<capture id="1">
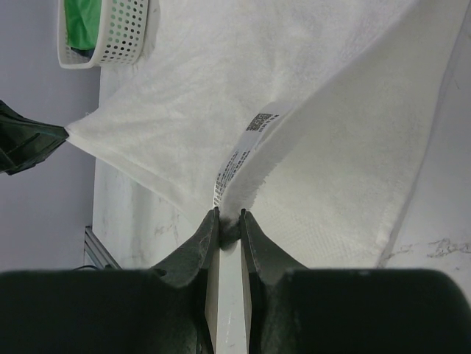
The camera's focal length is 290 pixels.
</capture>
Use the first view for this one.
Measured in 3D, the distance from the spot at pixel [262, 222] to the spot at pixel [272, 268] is 25 cm.
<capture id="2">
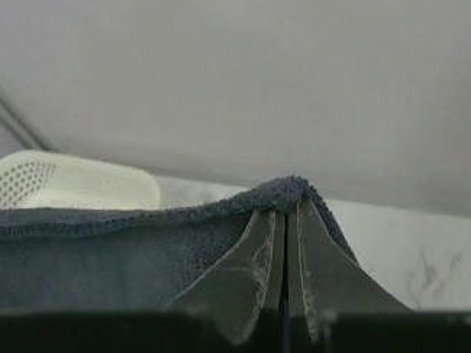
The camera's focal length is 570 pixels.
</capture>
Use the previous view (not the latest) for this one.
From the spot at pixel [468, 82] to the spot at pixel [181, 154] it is 32 cm.
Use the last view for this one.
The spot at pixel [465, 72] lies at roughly 52 cm from the camera.
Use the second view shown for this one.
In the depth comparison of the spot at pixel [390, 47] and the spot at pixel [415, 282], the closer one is the spot at pixel [390, 47].
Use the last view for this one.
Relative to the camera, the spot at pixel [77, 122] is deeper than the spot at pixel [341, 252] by 82 cm.
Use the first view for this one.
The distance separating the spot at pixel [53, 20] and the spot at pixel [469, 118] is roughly 86 cm.
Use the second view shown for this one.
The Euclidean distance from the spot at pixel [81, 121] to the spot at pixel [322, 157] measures 40 cm.
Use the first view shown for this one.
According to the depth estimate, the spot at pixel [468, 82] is 18 cm from the camera.
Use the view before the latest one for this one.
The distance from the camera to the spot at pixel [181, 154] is 40 cm.
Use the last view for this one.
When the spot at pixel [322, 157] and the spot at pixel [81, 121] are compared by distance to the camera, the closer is the spot at pixel [322, 157].
